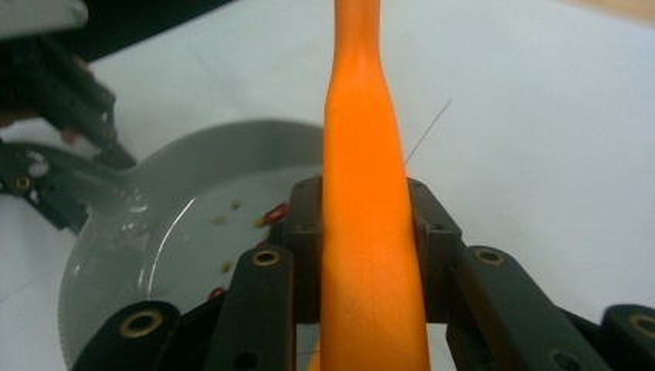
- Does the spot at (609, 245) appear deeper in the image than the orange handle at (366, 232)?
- yes
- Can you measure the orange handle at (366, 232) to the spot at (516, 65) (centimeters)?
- 25.8 centimeters
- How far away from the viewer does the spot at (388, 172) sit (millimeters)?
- 92 millimeters
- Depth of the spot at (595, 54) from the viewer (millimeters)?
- 262 millimeters
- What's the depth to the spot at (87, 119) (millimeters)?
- 202 millimeters
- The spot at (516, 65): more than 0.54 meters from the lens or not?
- no
